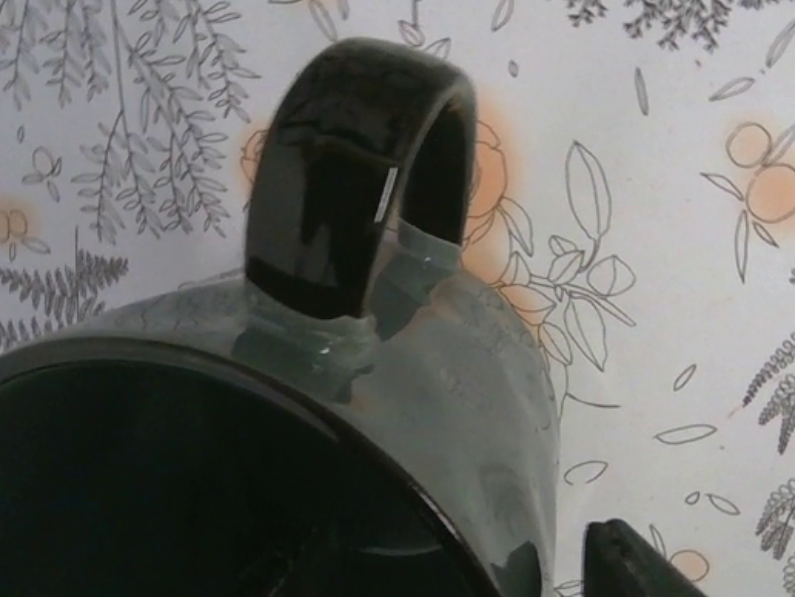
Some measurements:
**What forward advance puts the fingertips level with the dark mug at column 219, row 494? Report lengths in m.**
0.045

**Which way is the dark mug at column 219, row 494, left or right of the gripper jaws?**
left

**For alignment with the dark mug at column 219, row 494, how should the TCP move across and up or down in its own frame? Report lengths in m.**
left by 0.053, down by 0.027

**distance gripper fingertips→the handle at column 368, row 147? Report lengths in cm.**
5.9

